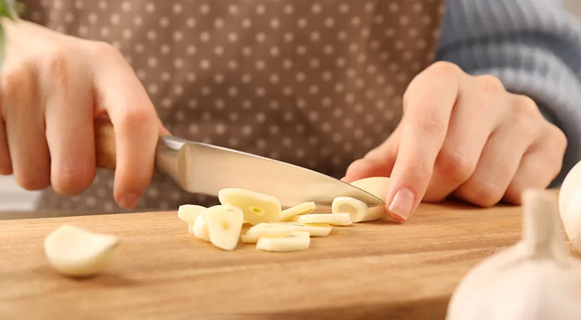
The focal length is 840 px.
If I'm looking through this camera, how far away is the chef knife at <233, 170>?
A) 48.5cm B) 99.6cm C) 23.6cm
A
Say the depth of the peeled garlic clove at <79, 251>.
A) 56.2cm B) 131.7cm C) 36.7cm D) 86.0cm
C
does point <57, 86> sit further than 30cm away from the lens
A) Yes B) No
A
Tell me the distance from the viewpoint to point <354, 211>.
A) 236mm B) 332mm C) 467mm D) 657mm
C
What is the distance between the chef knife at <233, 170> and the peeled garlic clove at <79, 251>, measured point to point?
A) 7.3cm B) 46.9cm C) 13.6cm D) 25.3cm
C
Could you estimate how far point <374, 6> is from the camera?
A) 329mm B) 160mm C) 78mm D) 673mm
D
